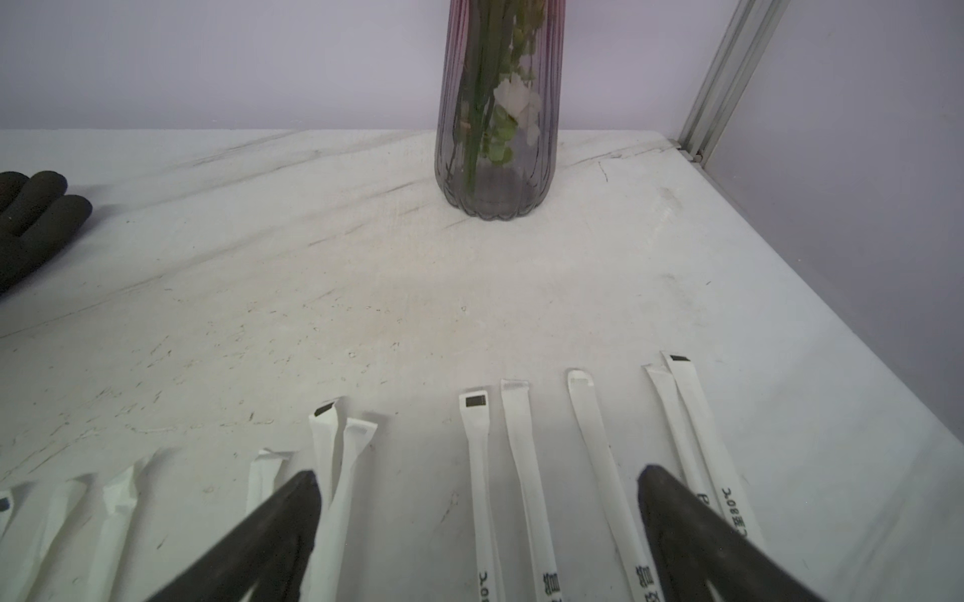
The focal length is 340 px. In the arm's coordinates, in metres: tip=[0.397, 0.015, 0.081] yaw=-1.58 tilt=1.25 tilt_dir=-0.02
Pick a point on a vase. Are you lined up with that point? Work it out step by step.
Vase: at (495, 156)
Where the gripper would land, going straight down: (470, 542)
Gap right in the picture ≈ 0.012 m
Gap up in the picture ≈ 0.211 m
Picture right, in the arm's axes = (cos(yaw), sin(yaw)) = (cos(-1.58), sin(-1.58)) = (-0.009, -1.000)
Picture up, in the arm's axes = (-sin(yaw), cos(yaw)) = (1.000, -0.009)
Move = gap right × picture right + gap up × picture up = 0.012 × (-0.009, -1.000) + 0.211 × (1.000, -0.009) = (0.211, -0.014) m
Target = tip + move = (0.397, 0.015) + (0.211, -0.014) = (0.608, 0.001) m
Length of the move = √(0.211² + (-0.014)²) = 0.211 m
Lined up (within 0.02 m)? 0.211 ≥ 0.02, so no
